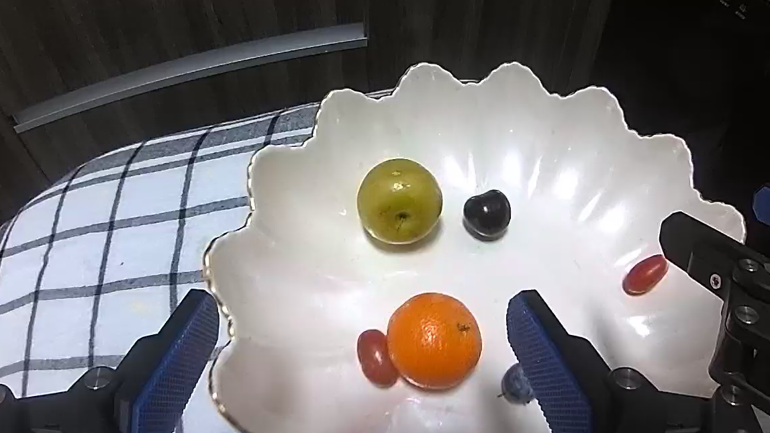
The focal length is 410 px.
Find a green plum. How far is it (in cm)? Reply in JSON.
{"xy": [399, 201], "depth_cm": 21.9}
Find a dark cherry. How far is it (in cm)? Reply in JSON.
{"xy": [487, 214], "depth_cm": 23.3}
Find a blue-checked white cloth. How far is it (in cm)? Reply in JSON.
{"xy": [98, 264], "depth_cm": 24.7}
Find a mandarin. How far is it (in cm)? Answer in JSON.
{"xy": [434, 341], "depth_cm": 16.8}
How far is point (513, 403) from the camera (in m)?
0.18
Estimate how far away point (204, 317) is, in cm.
10.1
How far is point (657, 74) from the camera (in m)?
0.48
